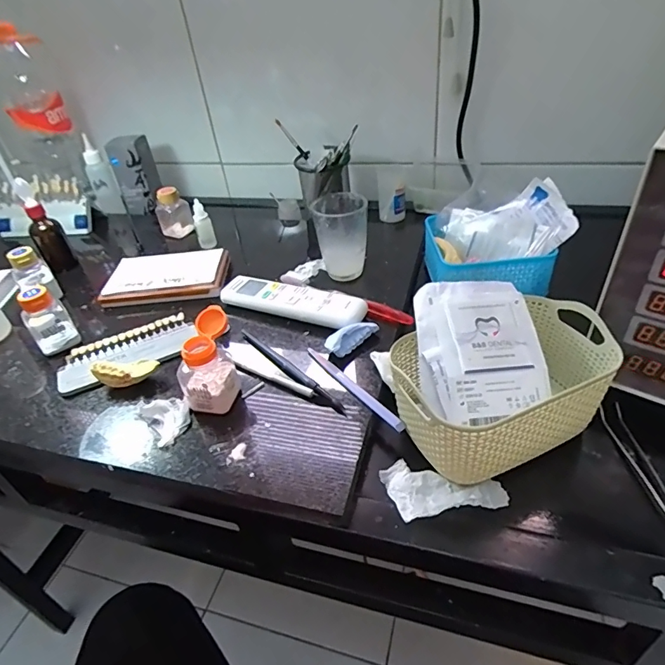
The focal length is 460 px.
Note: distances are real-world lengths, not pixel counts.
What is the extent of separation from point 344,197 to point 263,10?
575 millimetres

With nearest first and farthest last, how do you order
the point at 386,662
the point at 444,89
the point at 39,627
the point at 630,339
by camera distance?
the point at 630,339, the point at 444,89, the point at 386,662, the point at 39,627

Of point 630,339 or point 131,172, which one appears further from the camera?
point 131,172

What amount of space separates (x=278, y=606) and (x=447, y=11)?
1.130m

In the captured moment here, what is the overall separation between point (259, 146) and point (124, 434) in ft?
3.071

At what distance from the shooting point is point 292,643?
953mm

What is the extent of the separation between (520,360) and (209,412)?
283 mm

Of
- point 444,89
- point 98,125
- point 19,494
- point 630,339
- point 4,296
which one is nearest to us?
point 630,339

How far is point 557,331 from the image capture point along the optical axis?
41.5 centimetres

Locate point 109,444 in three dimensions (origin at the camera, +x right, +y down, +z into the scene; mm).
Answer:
(-202, 102, 417)

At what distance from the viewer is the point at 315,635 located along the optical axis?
952mm

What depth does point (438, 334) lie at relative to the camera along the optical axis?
39.2cm

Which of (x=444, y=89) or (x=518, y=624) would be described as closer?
(x=518, y=624)

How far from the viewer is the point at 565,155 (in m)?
0.711

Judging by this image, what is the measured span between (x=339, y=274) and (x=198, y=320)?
0.734 ft

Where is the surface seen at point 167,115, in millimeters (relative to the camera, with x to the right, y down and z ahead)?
(-299, -394, 833)

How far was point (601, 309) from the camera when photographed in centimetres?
38.2

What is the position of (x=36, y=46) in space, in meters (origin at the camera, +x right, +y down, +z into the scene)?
(-0.590, -0.570, 0.915)

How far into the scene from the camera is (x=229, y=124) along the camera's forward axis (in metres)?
1.052

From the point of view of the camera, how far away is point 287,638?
960mm

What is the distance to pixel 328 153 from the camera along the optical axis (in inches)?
26.68

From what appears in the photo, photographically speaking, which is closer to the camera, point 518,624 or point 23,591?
point 518,624

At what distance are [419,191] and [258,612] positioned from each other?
0.922 metres
